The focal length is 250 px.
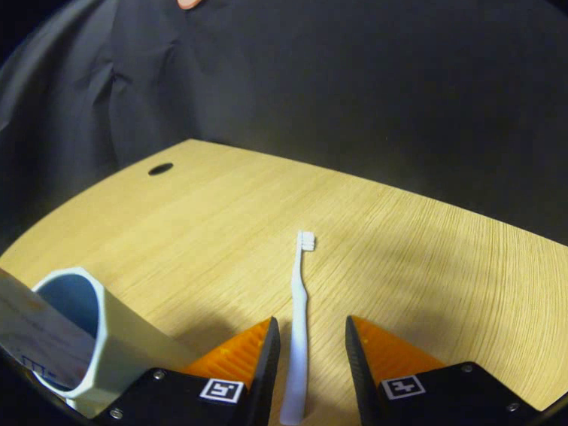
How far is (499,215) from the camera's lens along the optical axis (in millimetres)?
203

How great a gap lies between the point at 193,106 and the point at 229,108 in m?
0.07

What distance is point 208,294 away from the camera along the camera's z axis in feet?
0.68

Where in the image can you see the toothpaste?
(18, 321)

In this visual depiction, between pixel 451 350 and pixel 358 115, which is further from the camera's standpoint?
pixel 358 115

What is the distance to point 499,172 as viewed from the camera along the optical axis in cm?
16.9

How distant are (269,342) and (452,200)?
0.909 feet

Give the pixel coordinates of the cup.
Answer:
[101, 336]

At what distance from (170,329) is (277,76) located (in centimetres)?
36.3

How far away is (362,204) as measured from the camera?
0.29m

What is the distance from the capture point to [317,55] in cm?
24.7

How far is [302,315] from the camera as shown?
179 millimetres

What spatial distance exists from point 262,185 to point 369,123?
0.17m

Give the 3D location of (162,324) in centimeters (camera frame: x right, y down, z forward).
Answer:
(-11.4, 11.4, 17.9)

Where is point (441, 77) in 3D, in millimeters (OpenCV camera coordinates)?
(140, -143, 152)

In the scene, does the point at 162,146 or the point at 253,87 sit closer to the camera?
the point at 253,87

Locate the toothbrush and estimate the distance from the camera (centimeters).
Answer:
(298, 328), 16.9 centimeters

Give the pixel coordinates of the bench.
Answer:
(462, 268)

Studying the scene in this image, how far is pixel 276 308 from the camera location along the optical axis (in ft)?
0.63

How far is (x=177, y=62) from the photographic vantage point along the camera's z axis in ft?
1.02

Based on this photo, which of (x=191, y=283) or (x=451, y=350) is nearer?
(x=451, y=350)
